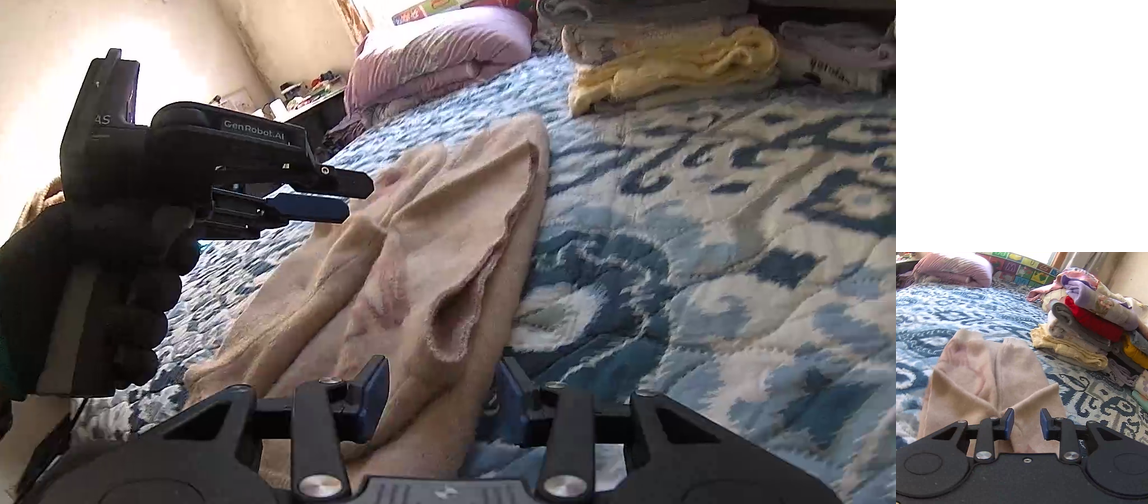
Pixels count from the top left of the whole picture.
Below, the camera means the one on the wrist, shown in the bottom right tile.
closer one (the mauve rolled duvet at x=953, y=271, the beige fleece garment at x=987, y=376): beige fleece garment
closer one (the spot at pixel x=964, y=383, the spot at pixel x=998, y=345): spot at pixel x=964, y=383
closer one (the spot at pixel x=1123, y=333, the spot at pixel x=1071, y=261): spot at pixel x=1123, y=333
closer one (the spot at pixel x=1061, y=335, the spot at pixel x=1008, y=261): spot at pixel x=1061, y=335
3D dist the beige fleece garment at x=987, y=376 to the mauve rolled duvet at x=953, y=271 (millimeters): 1058
